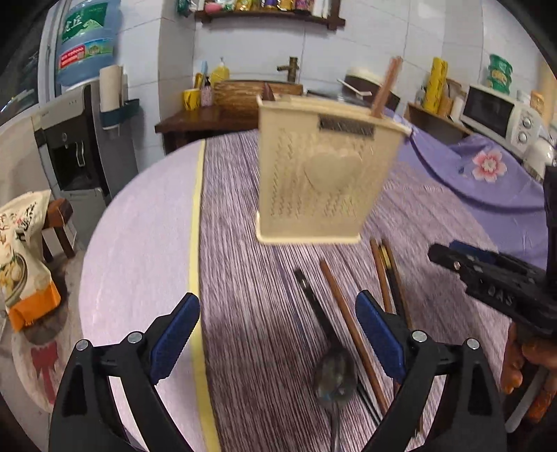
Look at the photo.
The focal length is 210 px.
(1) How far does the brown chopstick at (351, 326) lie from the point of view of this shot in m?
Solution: 0.177
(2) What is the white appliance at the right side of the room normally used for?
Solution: It is a microwave, normally used for heating food.
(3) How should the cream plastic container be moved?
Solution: Keep it upright and grip it firmly.
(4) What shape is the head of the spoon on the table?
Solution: The head of the spoon is oval.
